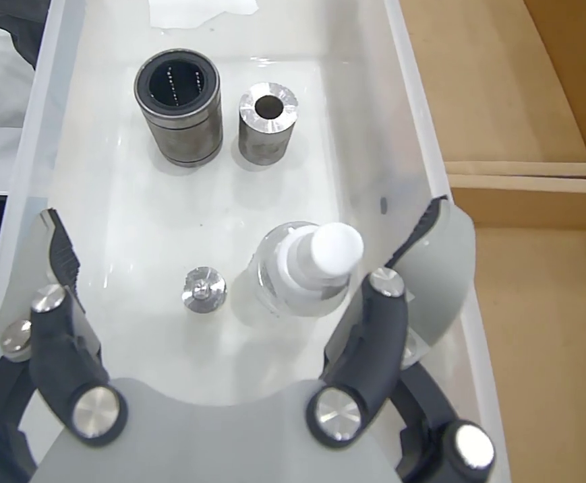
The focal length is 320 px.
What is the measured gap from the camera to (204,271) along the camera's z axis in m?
0.180

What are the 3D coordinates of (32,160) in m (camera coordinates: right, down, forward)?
(-0.119, -0.035, 0.125)

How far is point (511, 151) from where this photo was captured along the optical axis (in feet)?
0.901

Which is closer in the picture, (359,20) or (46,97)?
(46,97)

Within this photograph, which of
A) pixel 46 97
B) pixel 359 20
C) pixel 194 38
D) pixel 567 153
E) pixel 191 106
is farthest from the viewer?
pixel 567 153

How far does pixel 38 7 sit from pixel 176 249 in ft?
1.318

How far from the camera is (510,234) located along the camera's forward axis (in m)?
0.259

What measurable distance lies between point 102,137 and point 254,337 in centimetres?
19.0

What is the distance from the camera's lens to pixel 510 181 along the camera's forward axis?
0.189 metres

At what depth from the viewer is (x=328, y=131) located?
25.7 cm

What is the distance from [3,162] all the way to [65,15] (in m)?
0.426

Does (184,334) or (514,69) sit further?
(514,69)

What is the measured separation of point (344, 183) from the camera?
0.246 meters

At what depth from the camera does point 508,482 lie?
131 millimetres

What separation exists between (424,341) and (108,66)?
289 millimetres

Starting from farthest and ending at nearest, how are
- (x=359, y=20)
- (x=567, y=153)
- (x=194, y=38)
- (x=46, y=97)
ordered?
1. (x=567, y=153)
2. (x=194, y=38)
3. (x=359, y=20)
4. (x=46, y=97)

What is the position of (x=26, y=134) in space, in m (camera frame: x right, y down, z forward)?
(-0.125, -0.049, 0.126)

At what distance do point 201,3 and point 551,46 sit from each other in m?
0.320

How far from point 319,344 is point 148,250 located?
0.436 feet

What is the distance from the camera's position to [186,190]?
9.10 inches

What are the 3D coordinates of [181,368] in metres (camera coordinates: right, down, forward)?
(-0.073, 0.082, 0.211)

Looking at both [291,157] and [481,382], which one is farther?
[291,157]

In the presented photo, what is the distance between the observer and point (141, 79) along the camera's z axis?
0.552 feet
